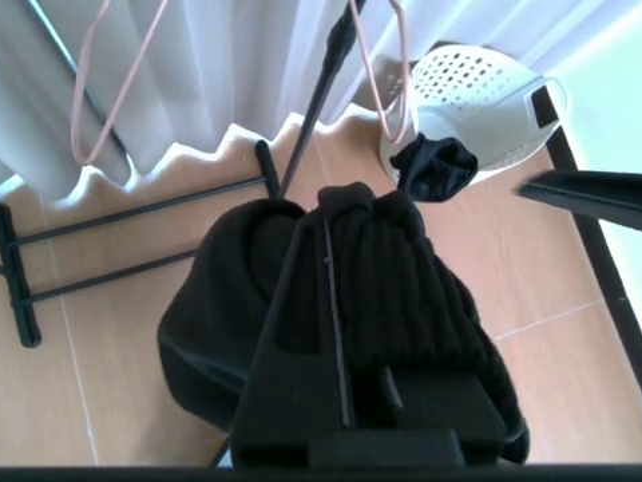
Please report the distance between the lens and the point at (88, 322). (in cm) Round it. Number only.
121
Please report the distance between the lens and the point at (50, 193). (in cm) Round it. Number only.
120
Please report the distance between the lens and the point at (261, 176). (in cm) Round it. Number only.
138
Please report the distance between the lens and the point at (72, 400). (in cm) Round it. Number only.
116
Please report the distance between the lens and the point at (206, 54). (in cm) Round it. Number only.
89
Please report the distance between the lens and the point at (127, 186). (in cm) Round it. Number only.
131
